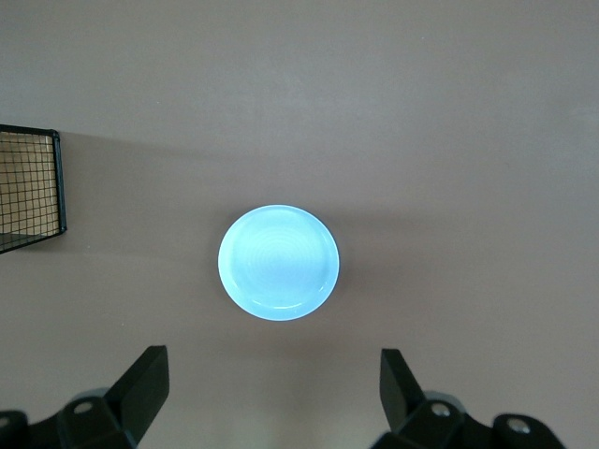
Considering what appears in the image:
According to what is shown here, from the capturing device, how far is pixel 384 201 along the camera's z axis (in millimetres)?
553

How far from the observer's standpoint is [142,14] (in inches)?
19.96

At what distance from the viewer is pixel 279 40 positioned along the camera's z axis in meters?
0.511

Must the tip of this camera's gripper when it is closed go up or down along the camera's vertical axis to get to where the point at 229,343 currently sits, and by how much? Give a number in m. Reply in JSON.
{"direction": "down", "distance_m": 0.138}

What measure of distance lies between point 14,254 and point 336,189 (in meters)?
0.527

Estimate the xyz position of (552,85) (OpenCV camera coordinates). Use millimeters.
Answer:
(361, -202, 516)

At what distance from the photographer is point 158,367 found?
0.464 ft

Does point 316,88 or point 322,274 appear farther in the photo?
point 322,274

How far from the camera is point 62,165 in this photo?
1.804 ft

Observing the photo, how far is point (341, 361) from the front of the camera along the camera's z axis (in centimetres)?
60.8

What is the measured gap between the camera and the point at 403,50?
0.510 metres

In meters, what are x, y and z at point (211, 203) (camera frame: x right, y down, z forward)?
(-0.139, -0.035, 0.559)

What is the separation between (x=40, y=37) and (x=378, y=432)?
0.822 metres

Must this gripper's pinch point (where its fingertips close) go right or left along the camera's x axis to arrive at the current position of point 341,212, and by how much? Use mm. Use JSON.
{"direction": "right", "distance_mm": 71}

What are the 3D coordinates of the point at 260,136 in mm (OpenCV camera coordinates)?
(-61, -133, 537)

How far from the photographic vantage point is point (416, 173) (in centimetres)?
54.4

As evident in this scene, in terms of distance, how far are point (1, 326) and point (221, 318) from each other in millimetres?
374

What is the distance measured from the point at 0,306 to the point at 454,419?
74.2 cm

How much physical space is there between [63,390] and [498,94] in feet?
2.810

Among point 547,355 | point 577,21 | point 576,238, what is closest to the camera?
point 577,21

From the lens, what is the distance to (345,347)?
603 mm

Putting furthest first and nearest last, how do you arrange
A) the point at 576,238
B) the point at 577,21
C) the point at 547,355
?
the point at 547,355, the point at 576,238, the point at 577,21

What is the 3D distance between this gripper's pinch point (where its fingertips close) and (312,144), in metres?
0.417

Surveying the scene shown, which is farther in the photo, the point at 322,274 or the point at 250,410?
the point at 250,410

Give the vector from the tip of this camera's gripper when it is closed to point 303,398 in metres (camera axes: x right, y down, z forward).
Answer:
(0.014, 0.239, 0.459)

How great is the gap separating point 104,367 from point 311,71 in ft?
1.943

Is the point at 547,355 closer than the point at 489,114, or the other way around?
the point at 489,114
